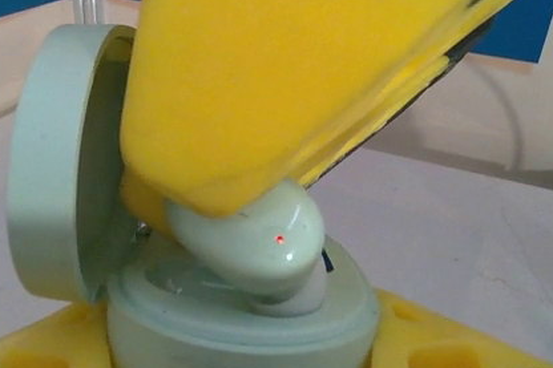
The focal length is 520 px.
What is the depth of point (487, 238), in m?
0.515
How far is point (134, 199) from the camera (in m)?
0.069
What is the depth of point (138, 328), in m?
0.063
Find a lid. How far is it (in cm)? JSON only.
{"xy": [71, 229], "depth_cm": 5.8}
